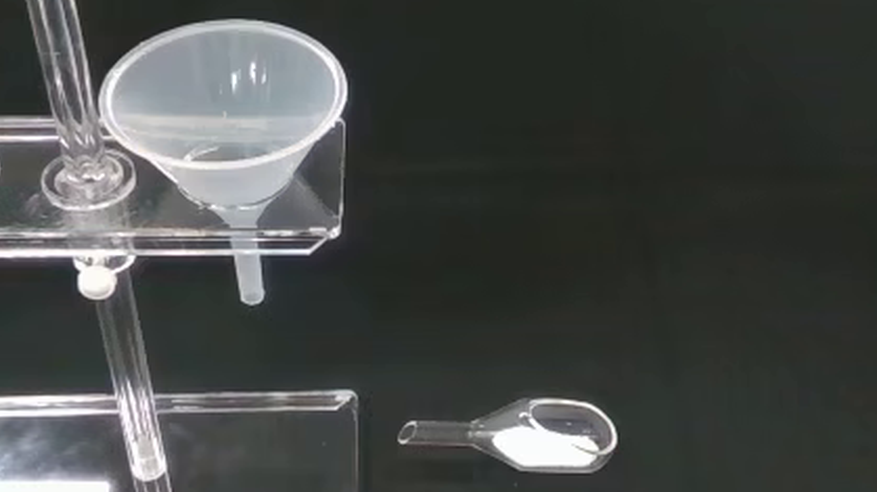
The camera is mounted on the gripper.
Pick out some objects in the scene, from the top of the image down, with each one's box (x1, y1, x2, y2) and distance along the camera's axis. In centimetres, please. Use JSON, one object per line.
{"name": "clear plastic funnel", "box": [100, 21, 347, 304], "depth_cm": 50.1}
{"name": "clear glass tube", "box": [96, 270, 167, 482], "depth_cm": 53.7}
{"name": "clear plastic scoop", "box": [398, 398, 617, 473], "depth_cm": 61.8}

